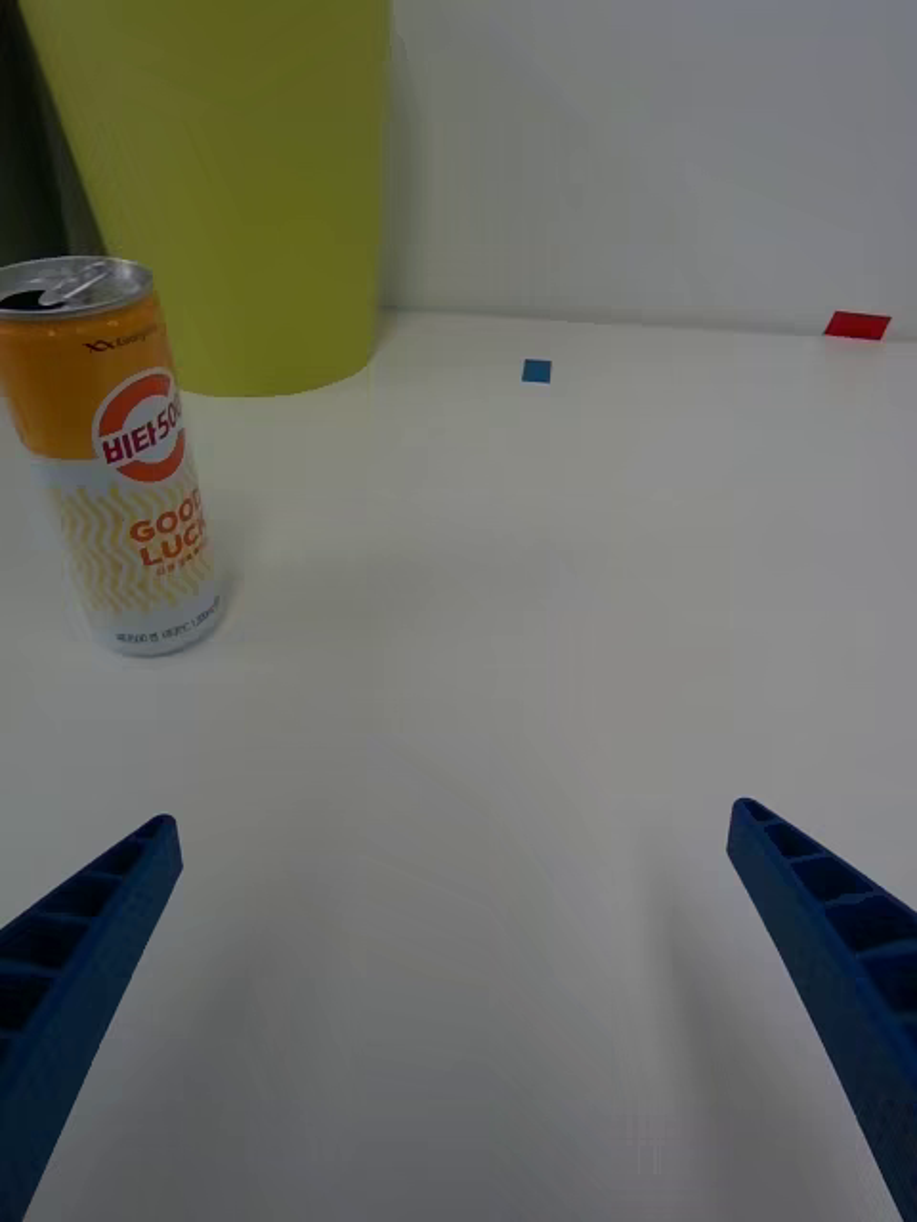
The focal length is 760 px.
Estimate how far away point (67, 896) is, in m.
0.118
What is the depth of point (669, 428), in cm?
44.9
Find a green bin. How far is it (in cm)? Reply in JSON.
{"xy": [220, 182], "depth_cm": 38.2}
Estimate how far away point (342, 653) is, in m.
0.292
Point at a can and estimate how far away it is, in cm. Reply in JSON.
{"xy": [127, 459], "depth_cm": 23.4}
